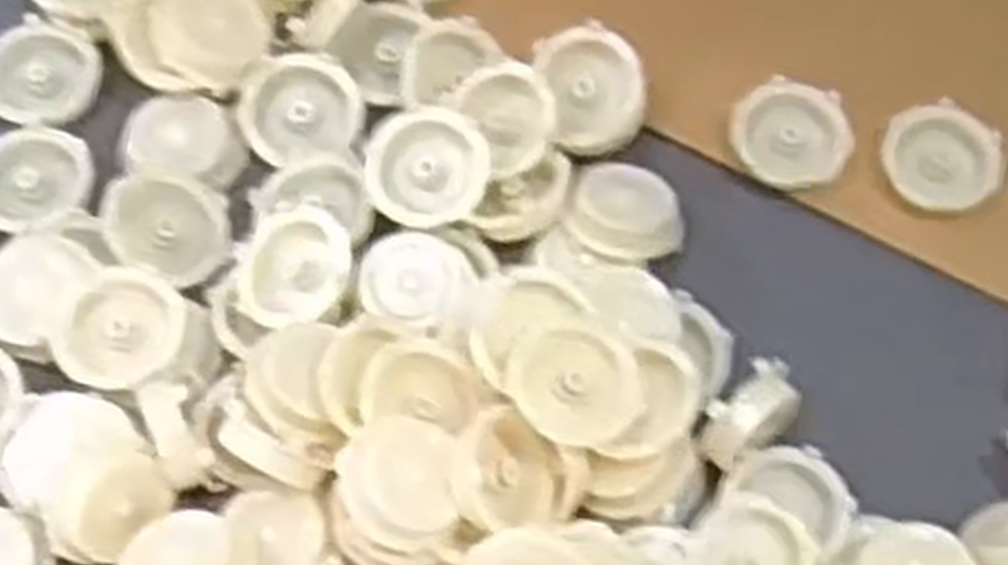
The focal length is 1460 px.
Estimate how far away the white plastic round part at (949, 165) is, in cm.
73.9
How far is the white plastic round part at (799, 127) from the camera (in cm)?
73.6
